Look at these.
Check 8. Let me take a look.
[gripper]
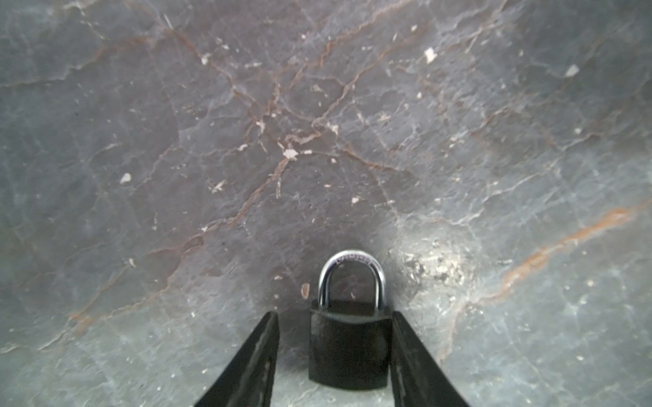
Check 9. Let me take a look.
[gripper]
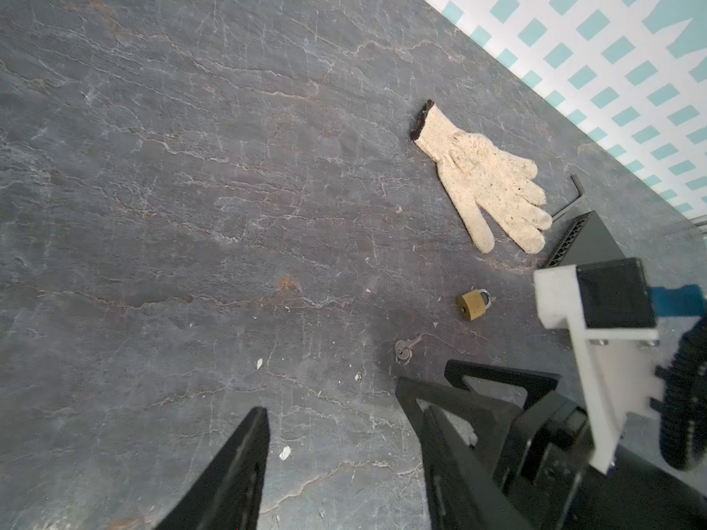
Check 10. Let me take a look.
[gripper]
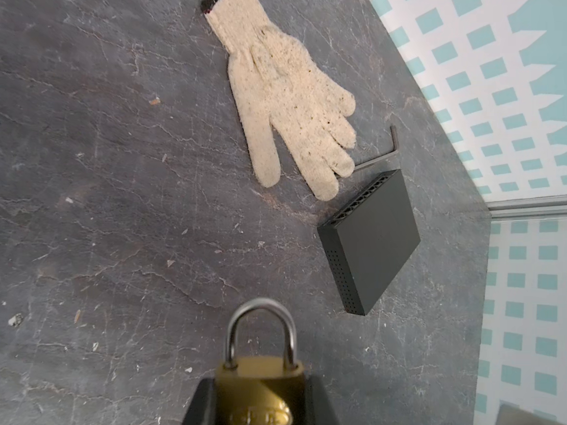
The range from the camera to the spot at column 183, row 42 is 25.5cm.
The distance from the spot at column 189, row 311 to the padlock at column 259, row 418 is 18.1cm.
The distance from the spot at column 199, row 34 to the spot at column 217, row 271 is 18.5cm.
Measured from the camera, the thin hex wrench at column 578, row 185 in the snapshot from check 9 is 47.6cm away.
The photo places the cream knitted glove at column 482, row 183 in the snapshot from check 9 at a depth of 36.8cm.
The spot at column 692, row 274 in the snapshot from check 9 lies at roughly 58.7cm from the camera.
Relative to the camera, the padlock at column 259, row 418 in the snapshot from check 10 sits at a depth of 7.7cm.
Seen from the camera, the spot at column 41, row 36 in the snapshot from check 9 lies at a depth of 20.1cm.
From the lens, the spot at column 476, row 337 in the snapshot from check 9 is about 31.1cm away.
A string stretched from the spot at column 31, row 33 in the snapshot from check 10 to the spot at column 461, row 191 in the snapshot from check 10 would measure 68.7cm.
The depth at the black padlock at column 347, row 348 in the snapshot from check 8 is 8.3cm.
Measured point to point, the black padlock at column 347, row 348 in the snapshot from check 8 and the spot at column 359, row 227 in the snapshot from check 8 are 4.2cm apart.
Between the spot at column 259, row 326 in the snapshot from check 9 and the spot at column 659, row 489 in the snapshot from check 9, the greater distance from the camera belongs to the spot at column 259, row 326 in the snapshot from check 9.
